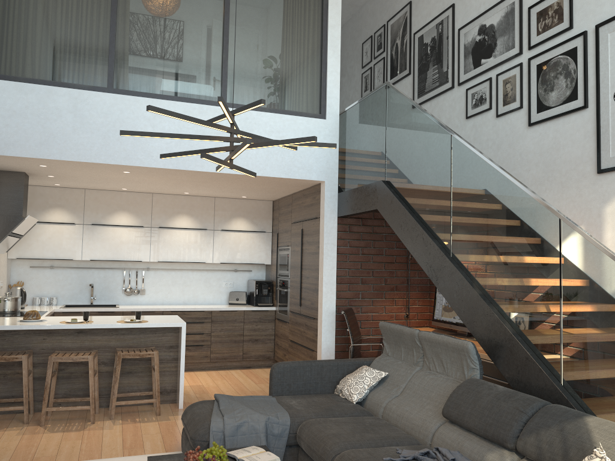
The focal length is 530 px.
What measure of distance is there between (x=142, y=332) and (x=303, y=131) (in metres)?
2.74

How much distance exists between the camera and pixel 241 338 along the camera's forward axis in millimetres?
7373

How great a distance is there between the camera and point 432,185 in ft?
14.0

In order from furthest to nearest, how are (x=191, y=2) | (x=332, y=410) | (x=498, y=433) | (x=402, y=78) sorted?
(x=402, y=78), (x=191, y=2), (x=332, y=410), (x=498, y=433)

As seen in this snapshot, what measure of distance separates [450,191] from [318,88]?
2.58 metres

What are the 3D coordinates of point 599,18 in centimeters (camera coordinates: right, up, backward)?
(231, 168, -423)

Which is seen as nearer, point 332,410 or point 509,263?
point 509,263

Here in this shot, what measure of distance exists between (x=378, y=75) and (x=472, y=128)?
2.52 m

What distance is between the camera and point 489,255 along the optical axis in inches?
142

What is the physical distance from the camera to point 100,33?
17.3 ft

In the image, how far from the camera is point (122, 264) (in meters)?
7.45

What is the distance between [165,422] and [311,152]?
10.3ft

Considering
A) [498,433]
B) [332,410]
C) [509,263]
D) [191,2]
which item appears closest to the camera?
[498,433]

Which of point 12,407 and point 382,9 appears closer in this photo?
point 12,407

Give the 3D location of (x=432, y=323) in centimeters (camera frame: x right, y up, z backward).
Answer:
(138, -104, -591)

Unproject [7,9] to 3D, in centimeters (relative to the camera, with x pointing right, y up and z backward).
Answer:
(-282, 208, -501)

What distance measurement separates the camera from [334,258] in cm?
595

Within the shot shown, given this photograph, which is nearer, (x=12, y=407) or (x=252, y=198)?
(x=12, y=407)

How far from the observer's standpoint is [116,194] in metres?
7.17

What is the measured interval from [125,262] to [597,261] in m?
6.21

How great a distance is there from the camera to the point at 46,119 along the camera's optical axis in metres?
5.03

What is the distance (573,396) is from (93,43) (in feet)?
16.6

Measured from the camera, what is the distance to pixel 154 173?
568cm
